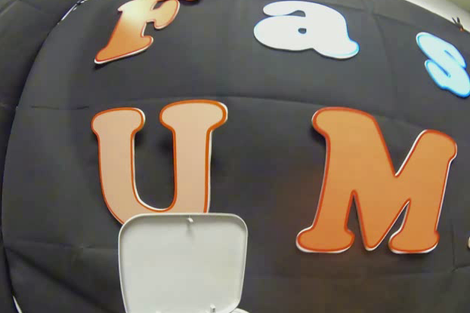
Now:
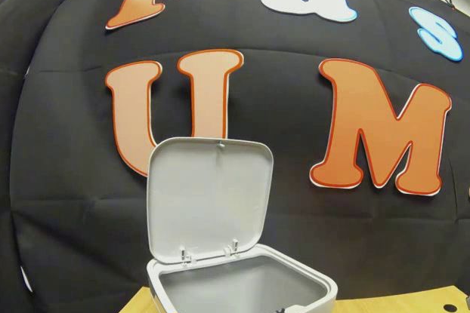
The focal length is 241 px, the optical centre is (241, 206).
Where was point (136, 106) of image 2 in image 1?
[120, 157]
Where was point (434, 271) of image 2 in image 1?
out of view
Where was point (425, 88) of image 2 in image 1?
[429, 136]
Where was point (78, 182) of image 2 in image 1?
[66, 228]
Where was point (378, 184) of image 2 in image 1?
[369, 246]
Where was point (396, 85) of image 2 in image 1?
[397, 135]
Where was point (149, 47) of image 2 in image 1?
[136, 88]
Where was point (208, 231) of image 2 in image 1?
[184, 300]
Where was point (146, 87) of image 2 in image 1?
[130, 138]
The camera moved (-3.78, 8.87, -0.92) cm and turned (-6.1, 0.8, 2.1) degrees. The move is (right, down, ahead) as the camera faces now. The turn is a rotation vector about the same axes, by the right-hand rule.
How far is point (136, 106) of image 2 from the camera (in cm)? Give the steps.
In image 1: (120, 157)
Lens distortion: too large to triangulate
Depth by eye ≈ 44.2 cm
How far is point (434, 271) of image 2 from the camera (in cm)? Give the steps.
In image 1: out of view, so can't triangulate
Depth by eye ≈ 57.6 cm
